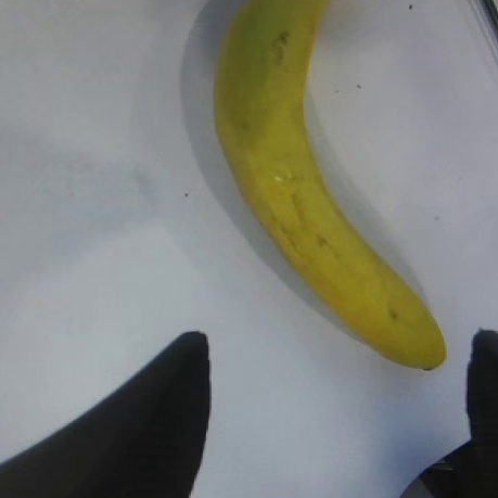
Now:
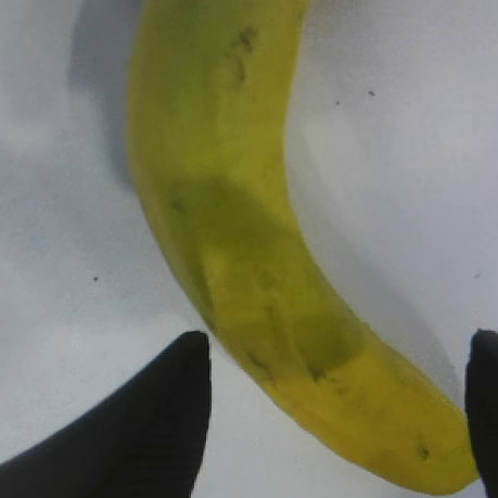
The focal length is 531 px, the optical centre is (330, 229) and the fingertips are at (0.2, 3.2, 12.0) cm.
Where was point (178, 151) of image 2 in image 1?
[245, 96]
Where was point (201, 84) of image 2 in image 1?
[259, 59]
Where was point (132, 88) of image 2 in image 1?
[223, 65]
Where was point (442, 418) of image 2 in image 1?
[406, 295]
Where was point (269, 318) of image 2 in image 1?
[293, 202]
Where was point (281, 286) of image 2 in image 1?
[300, 182]
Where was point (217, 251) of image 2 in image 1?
[264, 153]
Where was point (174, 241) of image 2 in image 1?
[239, 151]
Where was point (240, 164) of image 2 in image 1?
[278, 105]
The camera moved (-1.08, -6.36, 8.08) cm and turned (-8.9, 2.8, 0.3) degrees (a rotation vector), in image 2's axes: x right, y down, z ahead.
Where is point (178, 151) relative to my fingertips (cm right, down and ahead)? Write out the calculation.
Match in image 1: (245, 96)
Lens distortion: small
With the camera's turn undone = (245, 96) rotated by (8.9, -2.8, -0.3) degrees = (212, 3)
Parallax in y = 3 − 151 = -148 px
Pixels from centre = 3 − 229 = -226 px
Depth = (focal length × move down − pixels from centre × move ahead) ÷ parallax = (531 × (-6.36) − (-226) × 8.08) ÷ (-148) = (-3377.16 − (-1826.08)) ÷ (-148) = -1551.08 ÷ (-148) = 10.5 cm
Right of the camera = (x − centre x) × depth ÷ focal length = (178 − 330) × 10.5 ÷ 531 = -3.0 cm
Down from the camera = (y − centre y) × depth ÷ focal length = (151 − 229) × 10.5 ÷ 531 = -1.5 cm
Offset = (right, down, depth) − fingertips = (-3.0, -1.5, 10.5) − (0.2, 3.2, 12.0) = (-3.2, -4.7, -1.5) cm
Between the fingers? no
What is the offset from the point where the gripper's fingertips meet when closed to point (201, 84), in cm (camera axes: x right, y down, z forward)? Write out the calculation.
Match in image 1: (259, 59)
Lens distortion: small
With the camera's turn undone = (259, 59) rotated by (8.9, -2.8, -0.3) degrees = (226, -39)
Parallax in y = -39 − 84 = -123 px
Pixels from centre = -39 − 229 = -268 px
Depth = (focal length × move down − pixels from centre × move ahead) ÷ parallax = (531 × (-6.36) − (-268) × 8.08) ÷ (-123) = (-3377.16 − (-2165.44)) ÷ (-123) = -1211.72 ÷ (-123) = 9.9 cm
Right of the camera = (x − centre x) × depth ÷ focal length = (201 − 330) × 9.9 ÷ 531 = -2.4 cm
Down from the camera = (y − centre y) × depth ÷ focal length = (84 − 229) × 9.9 ÷ 531 = -2.7 cm
Offset = (right, down, depth) − fingertips = (-2.4, -2.7, 9.9) − (0.2, 3.2, 12.0) = (-2.6, -5.9, -2.1) cm
Between the fingers? no
